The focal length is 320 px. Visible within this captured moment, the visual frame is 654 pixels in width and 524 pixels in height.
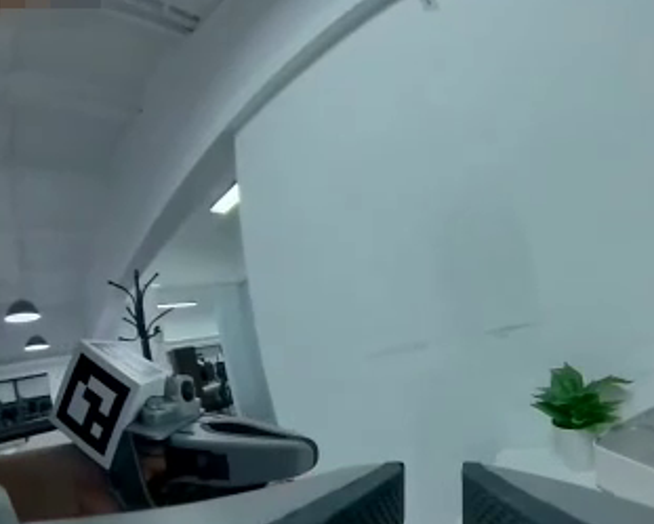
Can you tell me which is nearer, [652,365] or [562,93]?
[652,365]

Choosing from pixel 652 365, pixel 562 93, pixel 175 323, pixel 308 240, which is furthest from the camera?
pixel 175 323

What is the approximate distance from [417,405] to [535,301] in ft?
1.392

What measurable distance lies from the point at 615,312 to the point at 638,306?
0.160 feet

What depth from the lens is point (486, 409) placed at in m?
0.629

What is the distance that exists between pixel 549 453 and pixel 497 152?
0.699 m

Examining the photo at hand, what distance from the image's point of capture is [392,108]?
884 mm

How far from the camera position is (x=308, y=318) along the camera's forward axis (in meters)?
1.106

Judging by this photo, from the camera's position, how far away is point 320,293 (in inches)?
41.79

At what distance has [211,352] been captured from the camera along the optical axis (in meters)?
4.903

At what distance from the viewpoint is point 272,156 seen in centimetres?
131.1

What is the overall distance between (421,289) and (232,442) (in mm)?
652

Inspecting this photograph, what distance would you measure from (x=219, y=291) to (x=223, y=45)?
11.958 ft

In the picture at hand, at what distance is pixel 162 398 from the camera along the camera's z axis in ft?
0.806

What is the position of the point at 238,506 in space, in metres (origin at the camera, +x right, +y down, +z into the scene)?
(-0.029, 0.065, 0.075)

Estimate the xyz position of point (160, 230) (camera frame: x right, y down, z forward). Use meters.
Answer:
(-1.276, -0.255, 2.488)

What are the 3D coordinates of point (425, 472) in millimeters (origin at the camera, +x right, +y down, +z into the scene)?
(246, 592, 743)

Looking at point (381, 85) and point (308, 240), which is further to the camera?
point (308, 240)

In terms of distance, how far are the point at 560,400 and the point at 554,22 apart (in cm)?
86.9

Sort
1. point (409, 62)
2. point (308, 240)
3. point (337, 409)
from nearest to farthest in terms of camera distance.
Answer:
1. point (409, 62)
2. point (337, 409)
3. point (308, 240)

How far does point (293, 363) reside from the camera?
116.8 cm

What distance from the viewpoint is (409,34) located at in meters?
0.861

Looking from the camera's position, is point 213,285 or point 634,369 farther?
point 213,285
